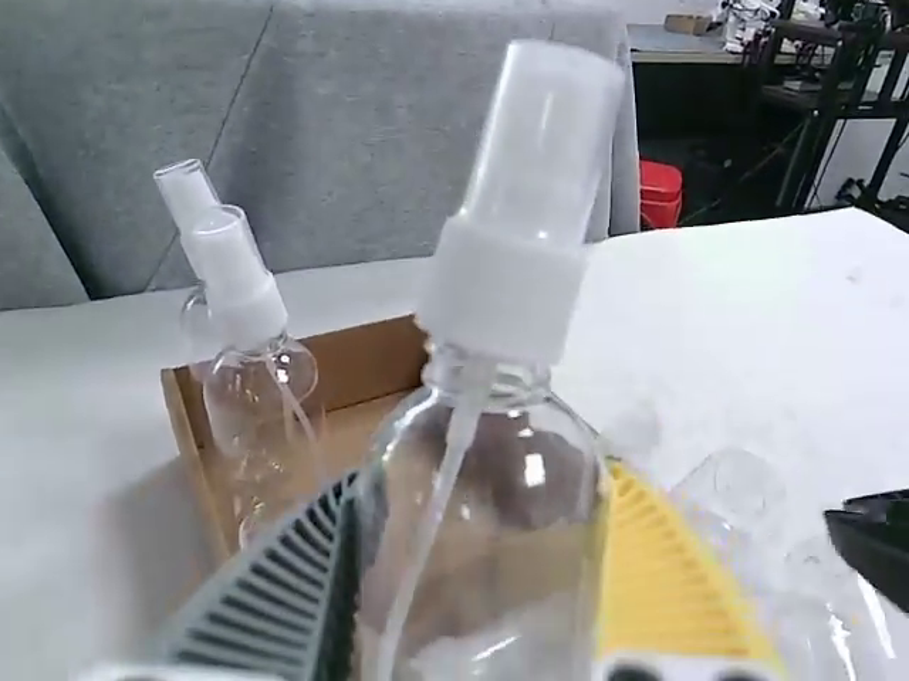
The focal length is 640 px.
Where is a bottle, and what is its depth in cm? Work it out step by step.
Location: (266, 412)
Endpoints: (204, 383), (313, 356)
Apparent size = √((313 - 204)² + (383 - 356)²) = 112 px
True size ≈ 4.2 cm
Depth = focal length · true size / apparent size = 640 · 4.2 / 112 = 24.0 cm
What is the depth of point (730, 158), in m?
2.060
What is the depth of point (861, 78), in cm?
165.2
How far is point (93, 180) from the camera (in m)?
0.447
